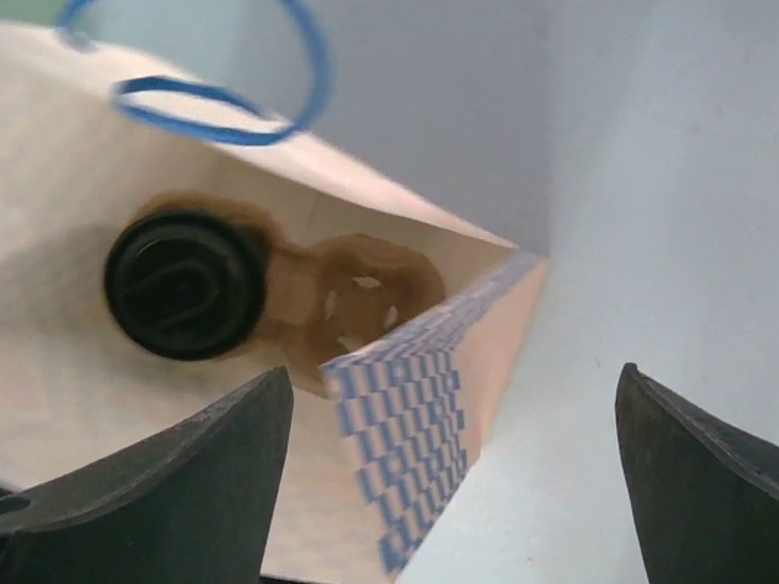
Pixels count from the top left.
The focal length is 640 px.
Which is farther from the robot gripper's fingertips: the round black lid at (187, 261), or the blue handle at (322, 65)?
The blue handle
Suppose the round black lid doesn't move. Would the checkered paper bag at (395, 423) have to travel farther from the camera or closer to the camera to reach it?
Farther
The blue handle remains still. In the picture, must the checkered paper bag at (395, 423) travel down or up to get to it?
Up
